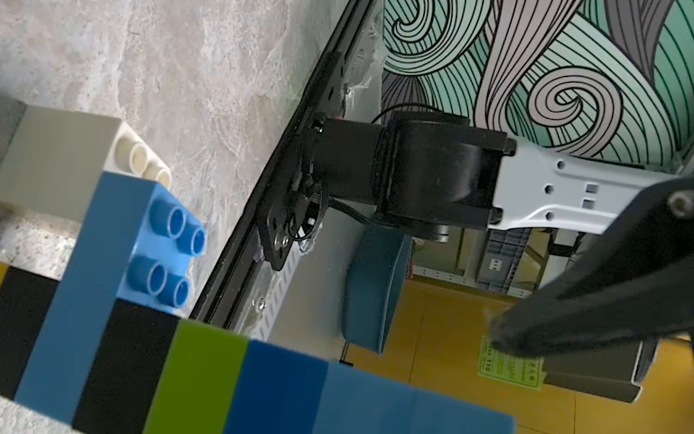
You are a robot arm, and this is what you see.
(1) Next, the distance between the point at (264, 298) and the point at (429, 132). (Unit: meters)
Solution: 0.167
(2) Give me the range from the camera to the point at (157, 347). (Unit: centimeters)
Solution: 10.8
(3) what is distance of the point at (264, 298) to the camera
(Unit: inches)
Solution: 14.4
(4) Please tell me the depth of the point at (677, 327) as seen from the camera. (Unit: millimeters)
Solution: 120
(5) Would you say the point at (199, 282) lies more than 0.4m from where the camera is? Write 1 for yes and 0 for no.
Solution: 0
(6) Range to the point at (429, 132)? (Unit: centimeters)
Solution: 36.4
